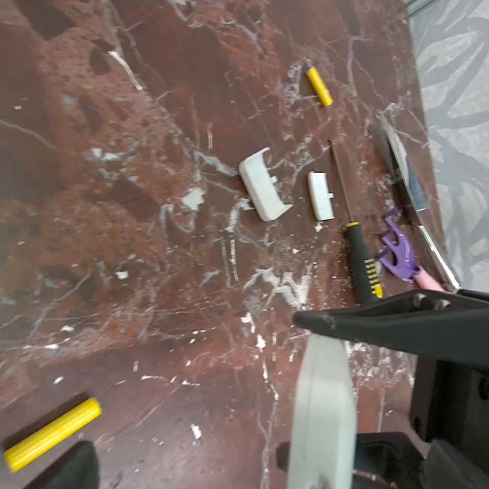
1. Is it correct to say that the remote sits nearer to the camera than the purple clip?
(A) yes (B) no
A
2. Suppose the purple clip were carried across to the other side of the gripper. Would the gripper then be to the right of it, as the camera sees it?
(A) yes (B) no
A
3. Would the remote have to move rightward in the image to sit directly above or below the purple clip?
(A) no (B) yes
B
